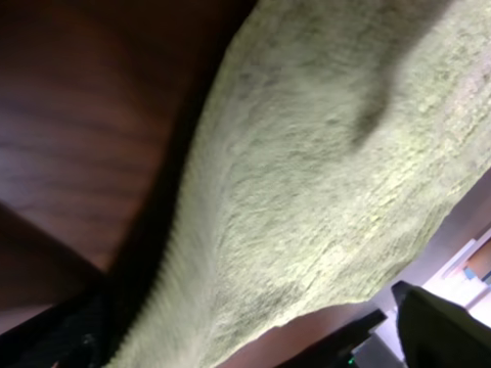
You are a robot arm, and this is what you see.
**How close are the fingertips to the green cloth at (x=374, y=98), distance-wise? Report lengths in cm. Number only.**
7.6

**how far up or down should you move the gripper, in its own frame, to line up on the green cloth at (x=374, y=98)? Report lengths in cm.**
up: 4.9

